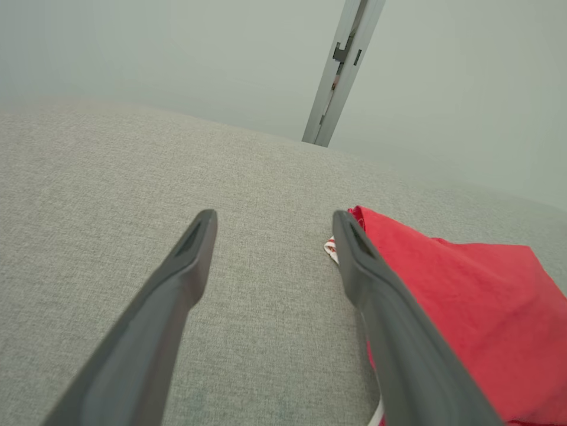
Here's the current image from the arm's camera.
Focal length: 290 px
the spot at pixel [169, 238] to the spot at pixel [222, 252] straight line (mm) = 44
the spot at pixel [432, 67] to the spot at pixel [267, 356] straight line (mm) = 759
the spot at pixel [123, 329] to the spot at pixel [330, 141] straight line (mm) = 768
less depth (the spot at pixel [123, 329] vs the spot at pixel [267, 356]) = spot at pixel [123, 329]
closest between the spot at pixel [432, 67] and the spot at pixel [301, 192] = spot at pixel [301, 192]
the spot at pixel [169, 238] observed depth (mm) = 222
